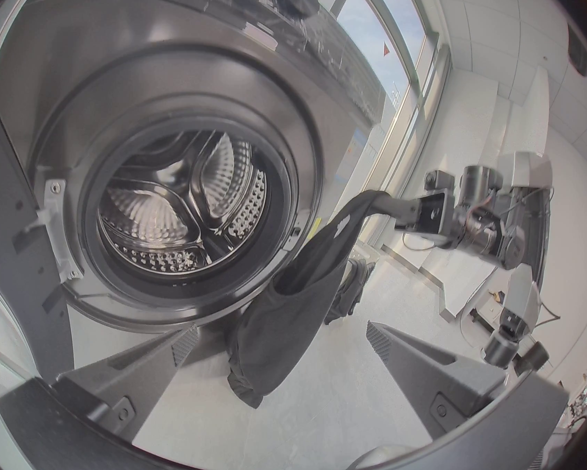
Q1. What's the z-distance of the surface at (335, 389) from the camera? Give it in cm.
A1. 52.7

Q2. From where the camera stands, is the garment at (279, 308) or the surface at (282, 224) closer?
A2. garment at (279, 308)

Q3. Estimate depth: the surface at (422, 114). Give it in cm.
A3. 157.0

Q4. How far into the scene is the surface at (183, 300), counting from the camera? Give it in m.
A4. 0.277

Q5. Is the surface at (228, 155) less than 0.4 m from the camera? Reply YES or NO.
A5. NO

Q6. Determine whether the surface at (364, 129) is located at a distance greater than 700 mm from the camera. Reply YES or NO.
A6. NO

